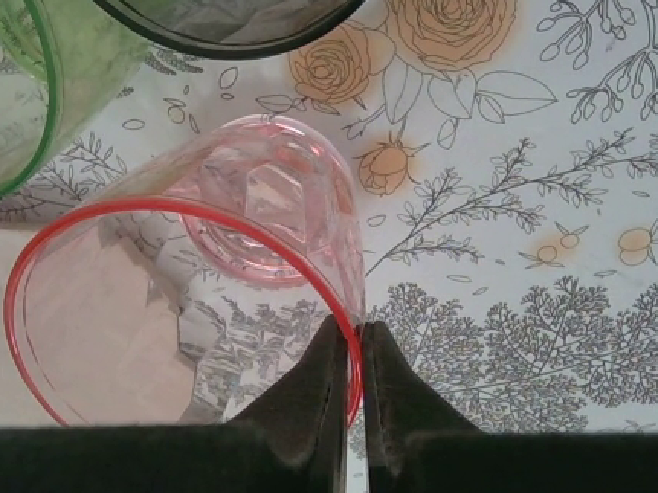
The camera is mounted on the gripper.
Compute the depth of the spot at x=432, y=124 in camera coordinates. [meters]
0.197m

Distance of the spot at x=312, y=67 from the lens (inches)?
7.6in

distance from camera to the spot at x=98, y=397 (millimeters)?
160mm

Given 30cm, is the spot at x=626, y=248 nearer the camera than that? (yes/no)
yes

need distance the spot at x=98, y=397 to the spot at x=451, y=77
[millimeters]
139mm

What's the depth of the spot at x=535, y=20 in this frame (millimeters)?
177mm

